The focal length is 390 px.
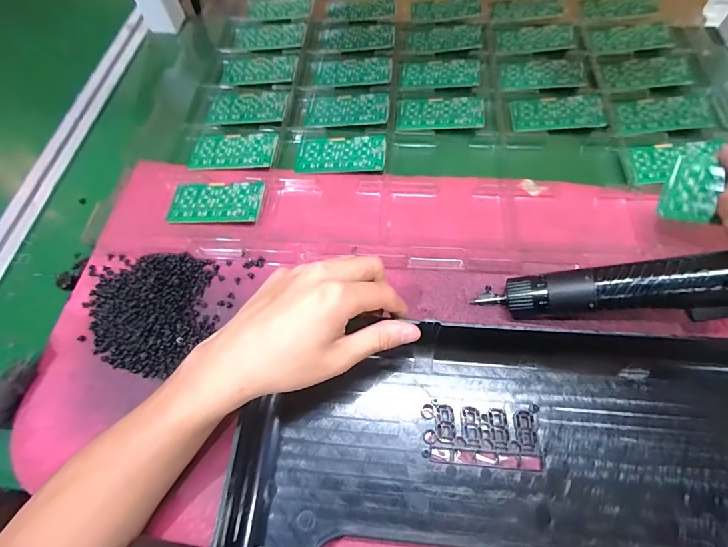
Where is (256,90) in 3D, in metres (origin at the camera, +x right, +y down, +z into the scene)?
(-0.129, -0.220, 0.471)

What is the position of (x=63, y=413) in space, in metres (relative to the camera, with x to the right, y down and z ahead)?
(-0.240, 0.112, 0.314)

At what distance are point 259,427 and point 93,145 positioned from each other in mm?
386

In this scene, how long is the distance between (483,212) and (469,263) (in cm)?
5.8

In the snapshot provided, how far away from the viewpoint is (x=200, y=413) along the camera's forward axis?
0.754 ft

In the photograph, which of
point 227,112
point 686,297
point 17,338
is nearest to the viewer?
point 686,297

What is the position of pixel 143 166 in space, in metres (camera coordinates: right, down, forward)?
(-0.236, -0.114, 0.419)

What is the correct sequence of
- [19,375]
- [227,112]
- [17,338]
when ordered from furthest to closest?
[227,112] → [17,338] → [19,375]

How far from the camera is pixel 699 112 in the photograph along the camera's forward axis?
0.414 m

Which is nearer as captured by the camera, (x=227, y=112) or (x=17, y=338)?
(x=17, y=338)

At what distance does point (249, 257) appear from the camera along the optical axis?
366 mm

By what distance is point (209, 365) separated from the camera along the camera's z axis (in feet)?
0.776

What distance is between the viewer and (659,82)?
449 millimetres

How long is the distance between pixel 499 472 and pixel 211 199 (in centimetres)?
34.9

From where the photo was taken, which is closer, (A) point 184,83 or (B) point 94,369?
(B) point 94,369

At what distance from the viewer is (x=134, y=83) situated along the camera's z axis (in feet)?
1.662

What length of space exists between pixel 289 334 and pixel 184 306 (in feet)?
0.529

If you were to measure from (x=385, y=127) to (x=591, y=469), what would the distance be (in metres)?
0.359

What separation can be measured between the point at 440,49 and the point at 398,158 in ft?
0.583

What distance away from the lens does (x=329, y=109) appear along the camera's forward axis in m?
0.453

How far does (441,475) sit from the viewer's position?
0.903 ft

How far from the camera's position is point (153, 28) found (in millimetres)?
548

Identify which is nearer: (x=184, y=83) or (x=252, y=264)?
(x=252, y=264)
